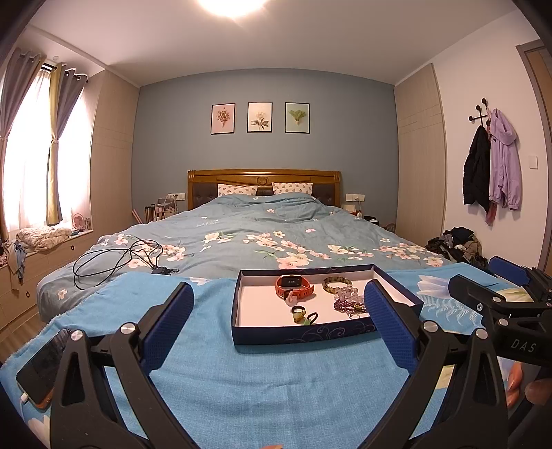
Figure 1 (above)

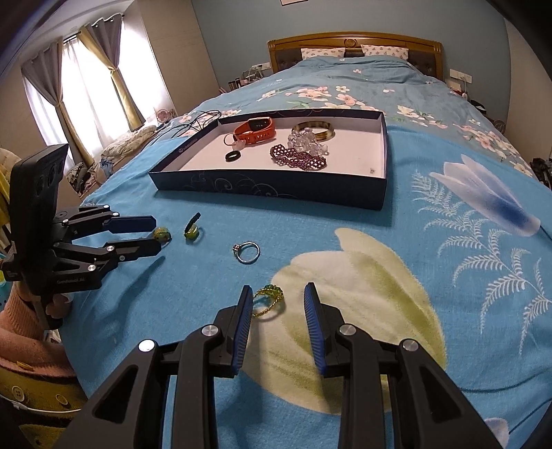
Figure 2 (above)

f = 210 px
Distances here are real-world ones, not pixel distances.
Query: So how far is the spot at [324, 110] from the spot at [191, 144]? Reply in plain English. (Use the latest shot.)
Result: From the spot at [324, 110] to the spot at [191, 144] it is 0.22 m.
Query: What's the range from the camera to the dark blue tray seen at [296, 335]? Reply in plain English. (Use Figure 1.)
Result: Seen from the camera, the dark blue tray seen at [296, 335] lies at a depth of 0.25 m.
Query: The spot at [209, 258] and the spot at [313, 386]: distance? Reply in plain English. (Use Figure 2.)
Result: The segment joining the spot at [209, 258] and the spot at [313, 386] has a length of 0.12 m.
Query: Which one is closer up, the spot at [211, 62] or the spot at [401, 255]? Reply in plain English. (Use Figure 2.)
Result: Between the spot at [211, 62] and the spot at [401, 255], the lens is nearest to the spot at [401, 255].
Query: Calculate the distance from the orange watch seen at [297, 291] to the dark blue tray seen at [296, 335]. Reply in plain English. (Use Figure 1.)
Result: Taking depth into account, the orange watch seen at [297, 291] and the dark blue tray seen at [296, 335] are 0.11 m apart.
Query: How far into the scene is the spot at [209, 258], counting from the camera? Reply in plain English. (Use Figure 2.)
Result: Measured from the camera, the spot at [209, 258] is 0.17 m away.
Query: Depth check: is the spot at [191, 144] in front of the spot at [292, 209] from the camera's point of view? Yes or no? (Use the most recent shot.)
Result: No.
